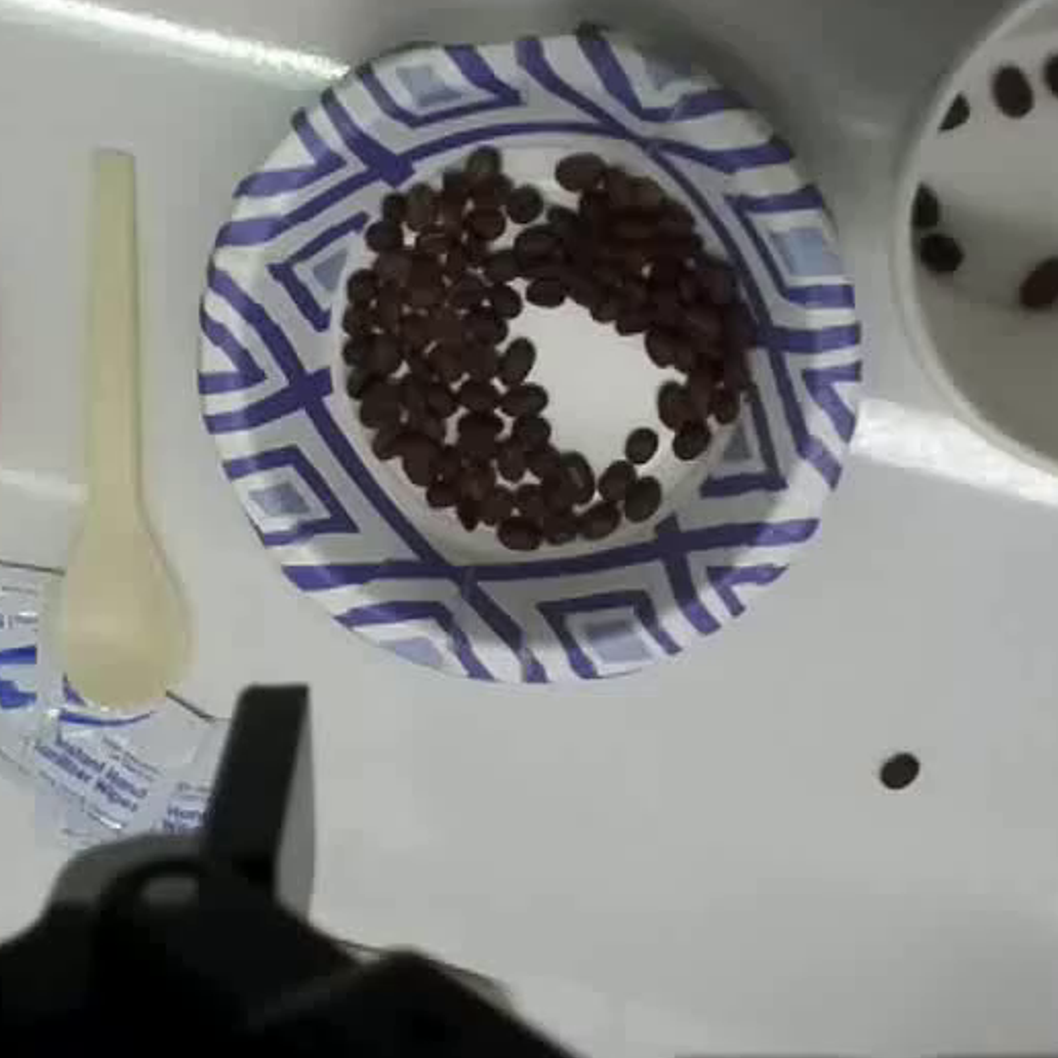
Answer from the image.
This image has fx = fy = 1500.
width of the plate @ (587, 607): 5.9 inches
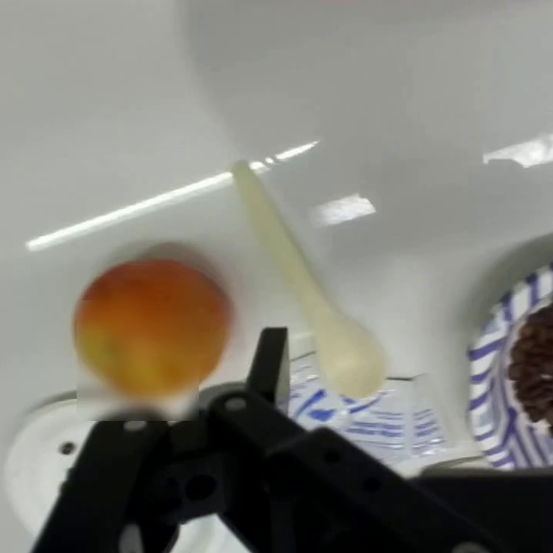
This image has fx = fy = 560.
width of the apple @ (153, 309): 3.0 inches
